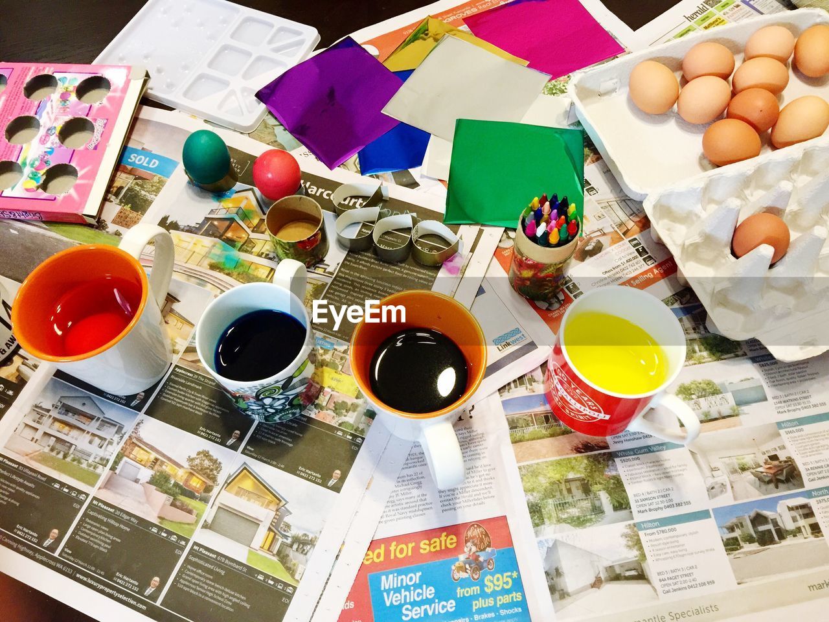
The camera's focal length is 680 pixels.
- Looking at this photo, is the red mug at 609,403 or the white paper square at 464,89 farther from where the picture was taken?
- the white paper square
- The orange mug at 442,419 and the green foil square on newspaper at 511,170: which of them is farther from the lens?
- the green foil square on newspaper
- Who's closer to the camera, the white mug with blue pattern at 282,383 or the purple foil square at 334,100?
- the white mug with blue pattern
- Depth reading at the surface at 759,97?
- 0.528 m
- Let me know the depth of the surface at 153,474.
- 0.468 m
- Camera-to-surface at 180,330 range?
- 0.507 m
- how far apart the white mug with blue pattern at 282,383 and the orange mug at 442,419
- 0.103 m
